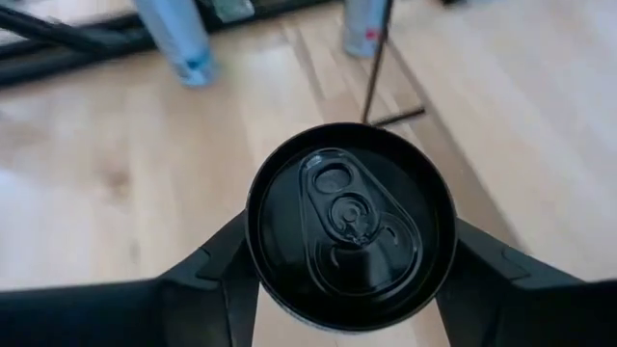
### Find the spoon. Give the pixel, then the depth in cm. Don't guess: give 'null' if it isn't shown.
null

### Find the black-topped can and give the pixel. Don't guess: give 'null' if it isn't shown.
(349,226)

